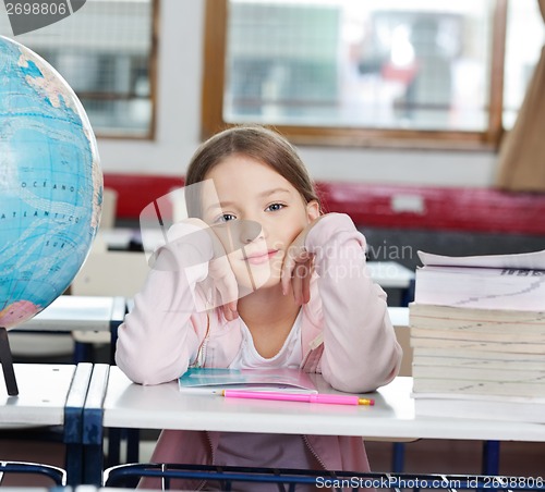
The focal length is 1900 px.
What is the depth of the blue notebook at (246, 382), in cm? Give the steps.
Edge pixels: (178, 380), (309, 380)
True size across the view ≈ 12.4 cm
Size in the image = 309 - 178 = 131 px
Distance from the camera = focal length · true size / size in the image = 1900 · 12.4 / 131 = 179.8 cm
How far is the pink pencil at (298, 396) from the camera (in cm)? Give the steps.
Edge pixels: (221, 393), (373, 401)
True size across the view ≈ 13.9 cm
Size in the image = √((373 - 221)² + (401 - 393)²) = 152 px
Distance from the camera = focal length · true size / size in the image = 1900 · 13.9 / 152 = 173.8 cm
